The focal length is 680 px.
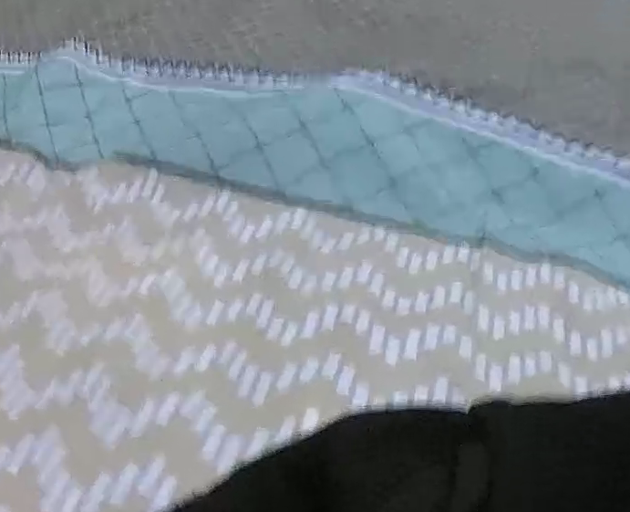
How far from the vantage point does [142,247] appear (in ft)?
0.97

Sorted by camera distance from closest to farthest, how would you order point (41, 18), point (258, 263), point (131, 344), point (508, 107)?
point (131, 344) → point (258, 263) → point (508, 107) → point (41, 18)

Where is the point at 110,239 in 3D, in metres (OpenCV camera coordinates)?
(-0.092, -0.011, 0.299)

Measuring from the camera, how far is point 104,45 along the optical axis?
415mm

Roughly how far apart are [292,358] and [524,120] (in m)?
0.20

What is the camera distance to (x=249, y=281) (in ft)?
0.92

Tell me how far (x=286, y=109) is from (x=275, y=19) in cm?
10.0

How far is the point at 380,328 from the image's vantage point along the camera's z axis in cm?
25.3

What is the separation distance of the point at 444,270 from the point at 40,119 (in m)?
0.25

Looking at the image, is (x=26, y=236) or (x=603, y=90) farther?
(x=603, y=90)

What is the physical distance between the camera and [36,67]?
403 millimetres

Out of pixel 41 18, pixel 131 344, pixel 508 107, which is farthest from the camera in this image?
pixel 41 18

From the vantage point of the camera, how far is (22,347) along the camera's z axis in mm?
235

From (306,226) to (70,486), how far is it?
0.554 ft

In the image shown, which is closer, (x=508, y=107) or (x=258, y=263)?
(x=258, y=263)

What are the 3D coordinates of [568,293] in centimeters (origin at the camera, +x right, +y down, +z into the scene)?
(11.0, 1.4, 28.2)

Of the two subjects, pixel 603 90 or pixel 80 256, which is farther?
pixel 603 90

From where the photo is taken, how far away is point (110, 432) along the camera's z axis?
7.94 inches

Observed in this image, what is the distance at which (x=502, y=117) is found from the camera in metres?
0.36

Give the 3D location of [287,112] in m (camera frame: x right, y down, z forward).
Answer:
(-0.016, -0.076, 0.357)

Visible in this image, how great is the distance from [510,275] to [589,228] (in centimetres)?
6.6

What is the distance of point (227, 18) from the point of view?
42.5cm

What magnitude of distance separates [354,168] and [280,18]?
14.6 cm
